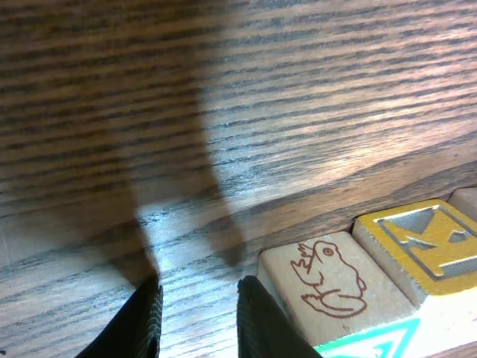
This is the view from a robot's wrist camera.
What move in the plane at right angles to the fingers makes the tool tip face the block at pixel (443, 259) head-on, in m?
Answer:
Right by 0.065 meters / up by 0.018 meters
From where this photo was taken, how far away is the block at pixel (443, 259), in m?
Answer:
0.082 meters
